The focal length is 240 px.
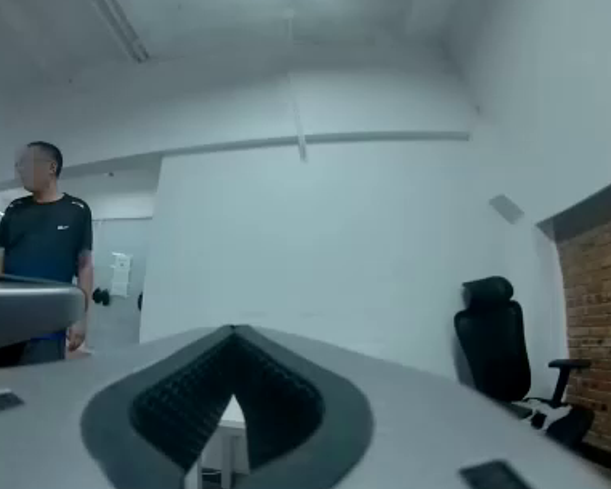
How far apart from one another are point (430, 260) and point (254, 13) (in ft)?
7.325

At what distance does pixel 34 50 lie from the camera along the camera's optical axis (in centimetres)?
102.8

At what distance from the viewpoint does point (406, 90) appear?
5.188 feet

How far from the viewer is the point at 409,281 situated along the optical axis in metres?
1.357

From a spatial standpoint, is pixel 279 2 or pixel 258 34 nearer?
pixel 279 2

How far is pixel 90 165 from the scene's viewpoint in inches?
53.36

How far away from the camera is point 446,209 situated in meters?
1.459

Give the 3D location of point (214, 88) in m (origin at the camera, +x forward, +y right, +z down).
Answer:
(1.513, -0.651, -1.189)

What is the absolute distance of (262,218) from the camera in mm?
1363

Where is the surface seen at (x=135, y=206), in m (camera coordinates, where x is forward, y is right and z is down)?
(2.780, -2.336, -0.486)

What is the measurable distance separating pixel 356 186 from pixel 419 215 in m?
0.408

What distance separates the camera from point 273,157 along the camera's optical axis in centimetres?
144.7

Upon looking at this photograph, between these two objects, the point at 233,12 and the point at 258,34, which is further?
the point at 258,34

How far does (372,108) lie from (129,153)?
1776 millimetres

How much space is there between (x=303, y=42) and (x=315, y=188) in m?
1.375

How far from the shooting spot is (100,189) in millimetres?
2757

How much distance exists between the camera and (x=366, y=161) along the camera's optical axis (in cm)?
148.6

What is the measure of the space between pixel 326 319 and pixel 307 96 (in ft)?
4.690

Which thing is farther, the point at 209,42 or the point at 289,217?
the point at 209,42

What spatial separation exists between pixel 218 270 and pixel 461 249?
141.0 centimetres

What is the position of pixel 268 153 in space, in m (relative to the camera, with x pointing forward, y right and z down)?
(1.453, -0.218, -0.578)
